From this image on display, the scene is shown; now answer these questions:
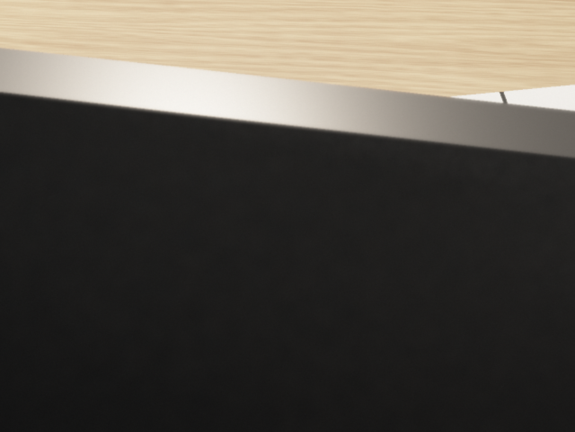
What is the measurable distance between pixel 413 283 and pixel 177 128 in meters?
0.046

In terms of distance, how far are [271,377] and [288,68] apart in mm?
219

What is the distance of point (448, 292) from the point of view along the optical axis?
0.153m

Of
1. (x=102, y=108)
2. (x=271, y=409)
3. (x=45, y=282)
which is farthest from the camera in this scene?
(x=271, y=409)

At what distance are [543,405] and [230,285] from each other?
6.1 centimetres

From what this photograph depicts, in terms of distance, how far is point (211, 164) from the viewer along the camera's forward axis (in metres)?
0.138

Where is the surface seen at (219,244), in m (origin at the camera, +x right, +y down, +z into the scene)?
(-0.011, 0.004, 0.153)

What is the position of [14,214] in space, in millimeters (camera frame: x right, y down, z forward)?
(-44, 0, 156)

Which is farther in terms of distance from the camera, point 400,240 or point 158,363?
point 158,363

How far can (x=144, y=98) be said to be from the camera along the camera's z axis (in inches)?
5.22

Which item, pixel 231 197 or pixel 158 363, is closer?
pixel 231 197

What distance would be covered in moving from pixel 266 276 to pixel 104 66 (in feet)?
0.142

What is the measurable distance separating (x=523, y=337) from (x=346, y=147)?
5.1 cm

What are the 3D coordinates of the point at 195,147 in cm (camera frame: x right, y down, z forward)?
(-1.3, -1.0, 13.6)

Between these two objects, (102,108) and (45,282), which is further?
(45,282)

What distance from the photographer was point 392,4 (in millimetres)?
407

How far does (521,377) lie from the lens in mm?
168

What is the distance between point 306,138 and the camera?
0.429 feet

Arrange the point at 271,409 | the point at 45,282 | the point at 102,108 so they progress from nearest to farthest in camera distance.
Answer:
the point at 102,108 → the point at 45,282 → the point at 271,409

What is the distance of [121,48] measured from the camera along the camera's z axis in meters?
0.393

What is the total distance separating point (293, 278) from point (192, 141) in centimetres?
3.3

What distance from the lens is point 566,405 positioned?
0.173 metres

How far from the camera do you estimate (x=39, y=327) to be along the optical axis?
18.4 cm
